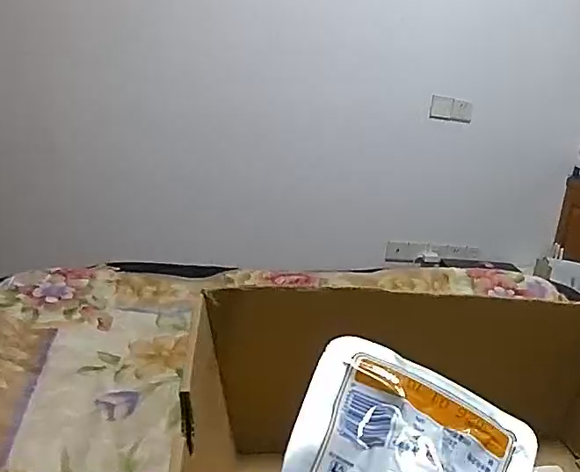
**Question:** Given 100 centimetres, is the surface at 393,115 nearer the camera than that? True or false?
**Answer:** False.

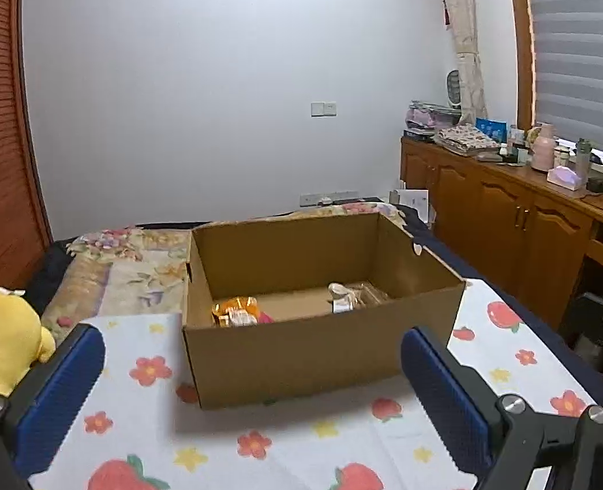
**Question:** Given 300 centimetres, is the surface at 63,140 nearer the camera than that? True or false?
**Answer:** True.

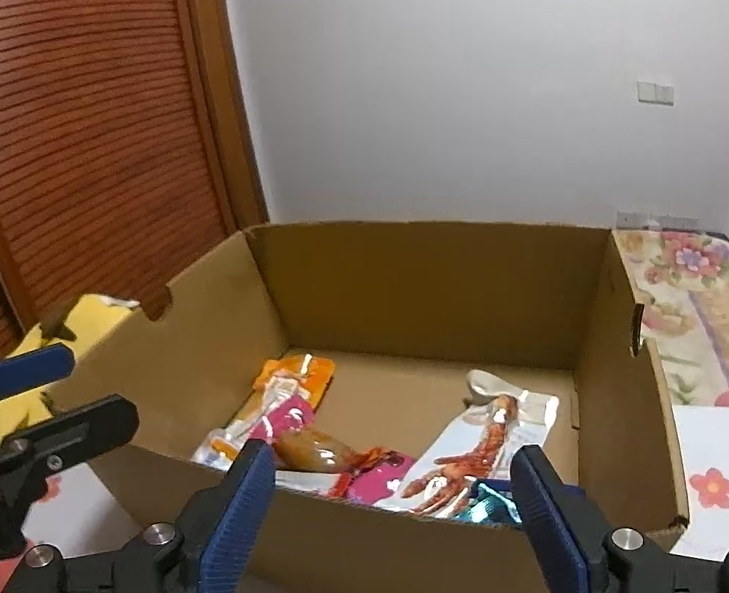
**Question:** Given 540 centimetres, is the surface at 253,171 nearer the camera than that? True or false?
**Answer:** True.

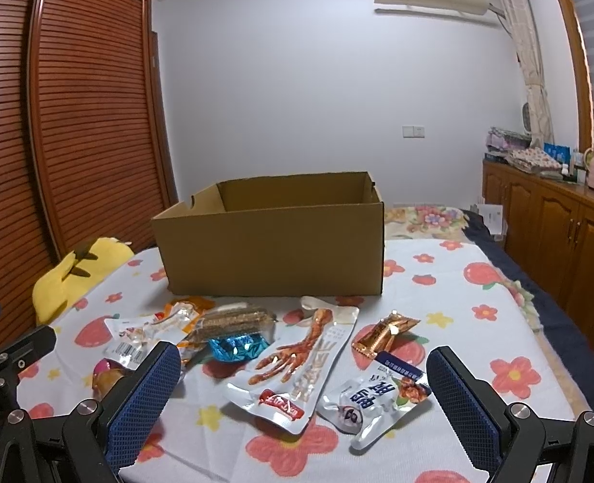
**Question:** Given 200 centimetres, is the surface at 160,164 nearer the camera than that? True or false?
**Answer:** True.

